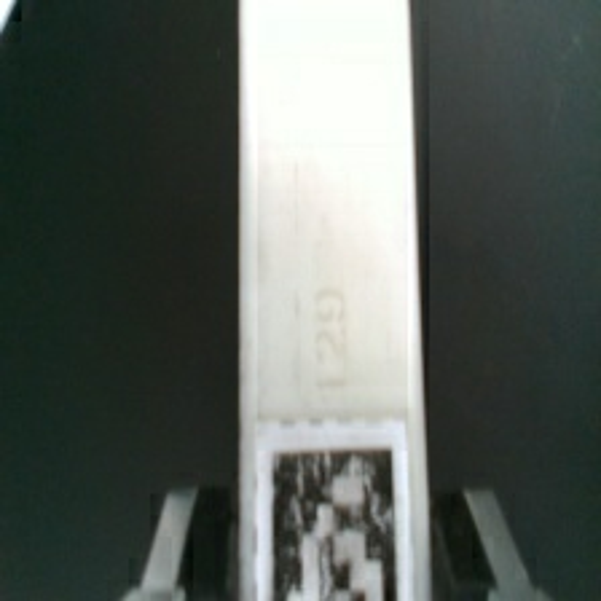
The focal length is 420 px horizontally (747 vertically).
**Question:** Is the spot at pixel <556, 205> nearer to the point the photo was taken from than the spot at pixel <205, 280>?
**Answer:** yes

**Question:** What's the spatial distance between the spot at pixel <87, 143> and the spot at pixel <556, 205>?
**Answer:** about 178 millimeters

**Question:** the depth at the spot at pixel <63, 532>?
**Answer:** about 166 millimeters

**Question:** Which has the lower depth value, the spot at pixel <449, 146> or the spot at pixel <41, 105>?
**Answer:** the spot at pixel <449, 146>

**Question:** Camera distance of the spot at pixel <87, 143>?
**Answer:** about 177 millimeters

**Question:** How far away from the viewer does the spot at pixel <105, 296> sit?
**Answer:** about 170 millimeters

